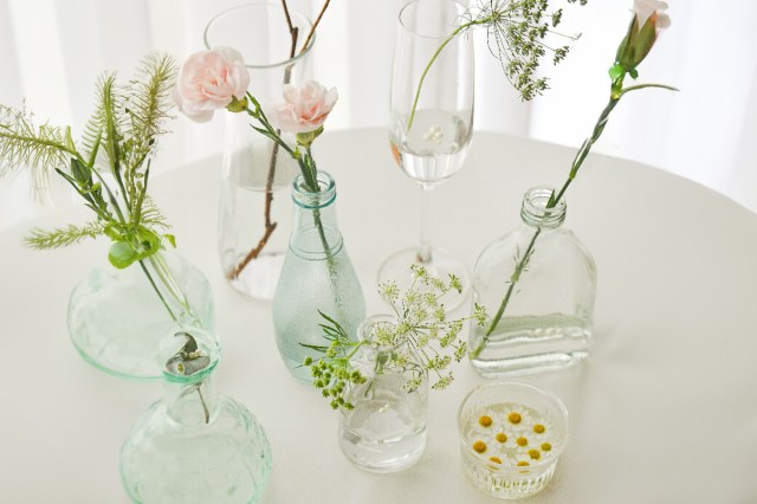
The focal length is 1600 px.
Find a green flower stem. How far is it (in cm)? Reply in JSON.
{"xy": [556, 196], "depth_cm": 125.7}
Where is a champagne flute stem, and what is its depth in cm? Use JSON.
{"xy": [425, 226], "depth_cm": 143.1}
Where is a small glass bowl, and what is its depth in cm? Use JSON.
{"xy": [511, 438], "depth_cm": 125.5}
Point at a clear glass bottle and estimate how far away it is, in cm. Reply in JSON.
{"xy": [314, 277], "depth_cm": 127.0}
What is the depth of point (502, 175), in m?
1.559
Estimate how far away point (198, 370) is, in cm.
113.8
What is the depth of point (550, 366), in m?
1.339
